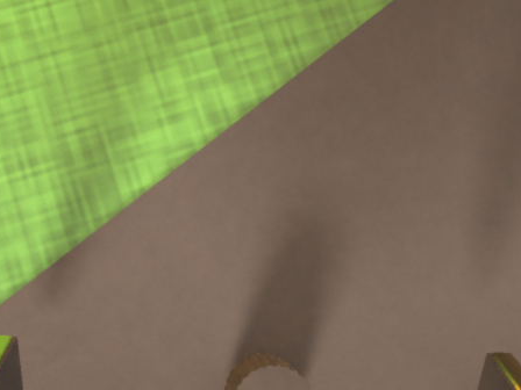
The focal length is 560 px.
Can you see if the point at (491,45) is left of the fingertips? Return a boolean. false
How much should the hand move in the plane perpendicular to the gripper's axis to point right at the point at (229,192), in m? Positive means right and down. [0.00, -0.03]
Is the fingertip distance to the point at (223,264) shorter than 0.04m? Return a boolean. true
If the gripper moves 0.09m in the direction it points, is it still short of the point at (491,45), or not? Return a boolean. false
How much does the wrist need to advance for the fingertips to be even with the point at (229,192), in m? 0.03
